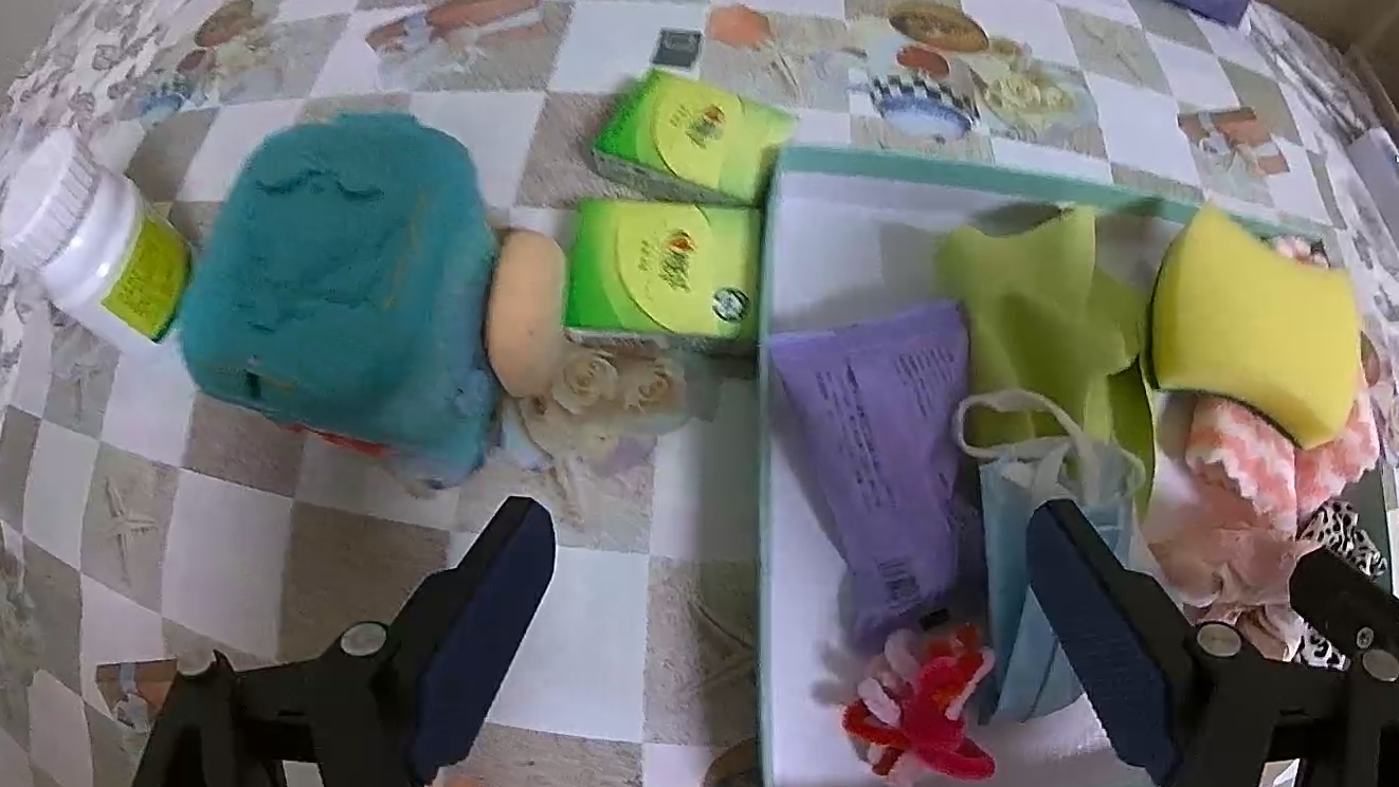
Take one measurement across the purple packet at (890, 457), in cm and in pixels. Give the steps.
Physical size ≈ 9.0 cm
Opposite edges: (863, 322), (922, 610)
Apparent size = √((922 − 863)² + (610 − 322)²) = 294 px
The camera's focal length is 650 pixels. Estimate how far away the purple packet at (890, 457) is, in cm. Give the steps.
Depth = focal length × physical size ÷ apparent size = 650 × 9.0 ÷ 294 = 19.9 cm
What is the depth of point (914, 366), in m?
0.20
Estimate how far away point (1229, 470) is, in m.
0.20
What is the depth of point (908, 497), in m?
0.18
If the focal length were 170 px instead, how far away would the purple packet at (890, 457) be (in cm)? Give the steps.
Depth = focal length × physical size ÷ apparent size = 170 × 9.0 ÷ 294 = 5.2 cm
